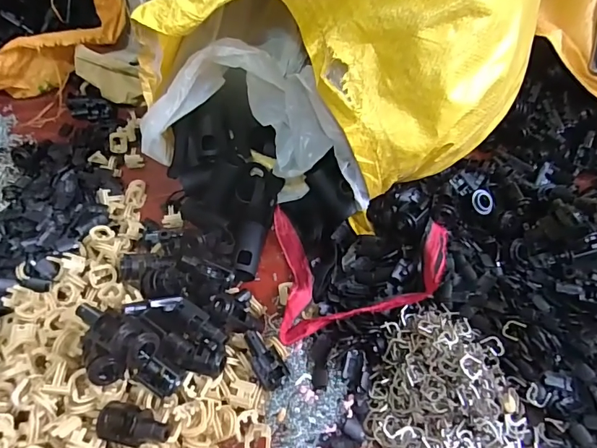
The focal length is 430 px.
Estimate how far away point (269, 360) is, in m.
0.384
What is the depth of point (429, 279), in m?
0.436
